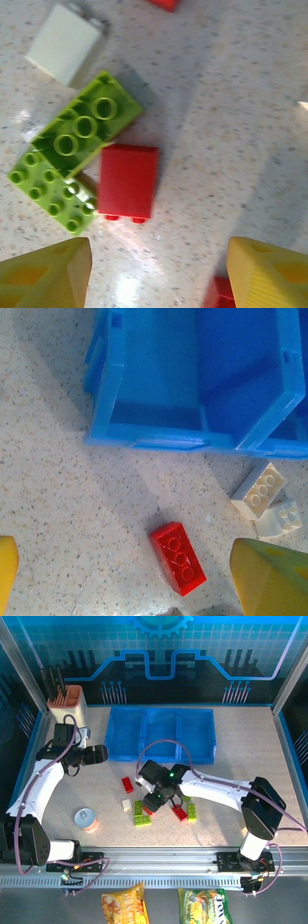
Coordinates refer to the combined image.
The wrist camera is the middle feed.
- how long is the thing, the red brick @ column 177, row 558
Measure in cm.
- 6.7 centimetres.
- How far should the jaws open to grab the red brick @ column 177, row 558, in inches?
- 1.4 inches.
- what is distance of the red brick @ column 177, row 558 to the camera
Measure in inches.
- 10.0 inches.
